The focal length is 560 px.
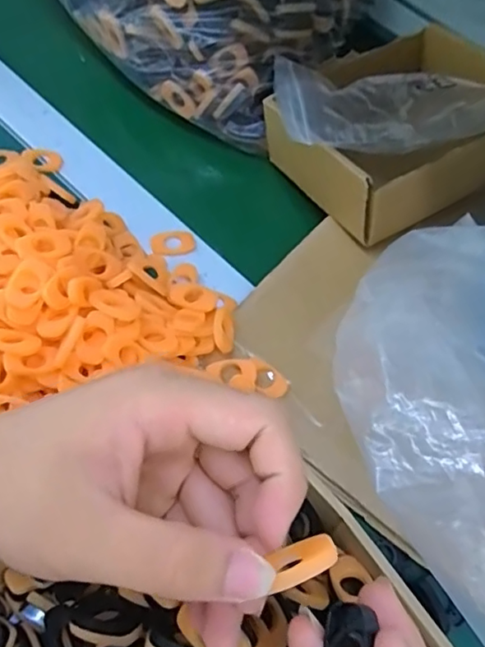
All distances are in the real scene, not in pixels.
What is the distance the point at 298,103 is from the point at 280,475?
30.9 centimetres

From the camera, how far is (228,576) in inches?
6.51

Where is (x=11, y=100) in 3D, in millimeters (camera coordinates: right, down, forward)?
(-198, -188, 498)

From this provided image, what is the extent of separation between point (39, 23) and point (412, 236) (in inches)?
17.11

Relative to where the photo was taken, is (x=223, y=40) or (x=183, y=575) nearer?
(x=183, y=575)

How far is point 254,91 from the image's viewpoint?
0.47m

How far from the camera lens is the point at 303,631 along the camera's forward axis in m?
0.18

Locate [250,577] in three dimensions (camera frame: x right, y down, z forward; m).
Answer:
(0.003, 0.079, 0.166)

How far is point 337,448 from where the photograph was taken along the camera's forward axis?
0.33 m

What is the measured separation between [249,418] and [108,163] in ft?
1.11

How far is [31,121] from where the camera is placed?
0.49 meters

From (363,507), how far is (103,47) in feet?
1.41

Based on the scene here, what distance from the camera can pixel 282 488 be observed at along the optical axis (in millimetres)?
177

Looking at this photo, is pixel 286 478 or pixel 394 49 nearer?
pixel 286 478

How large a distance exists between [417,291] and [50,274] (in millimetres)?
216

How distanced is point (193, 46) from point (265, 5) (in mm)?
61

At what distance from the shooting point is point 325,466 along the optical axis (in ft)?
1.09

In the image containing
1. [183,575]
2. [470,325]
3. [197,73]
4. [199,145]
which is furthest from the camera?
[199,145]

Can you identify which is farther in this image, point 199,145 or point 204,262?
point 199,145

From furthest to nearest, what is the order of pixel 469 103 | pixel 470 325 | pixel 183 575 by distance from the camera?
1. pixel 469 103
2. pixel 470 325
3. pixel 183 575

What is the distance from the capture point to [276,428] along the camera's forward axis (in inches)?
7.14

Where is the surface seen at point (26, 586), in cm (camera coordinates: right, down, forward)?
(-10.7, 13.2, 26.6)

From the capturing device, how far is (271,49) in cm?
46.2
